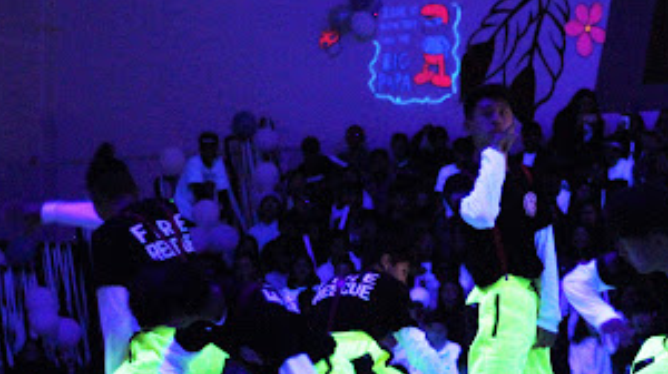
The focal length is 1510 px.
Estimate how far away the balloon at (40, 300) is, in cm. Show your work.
Edge pixels: (25, 298), (58, 299)
Physical size ≈ 32.6 cm
Apparent size = √((58 - 25)² + (299 - 298)²) = 33 px
Distance = focal length · physical size / apparent size = 1510 · 32.6 / 33 = 1491.7 cm
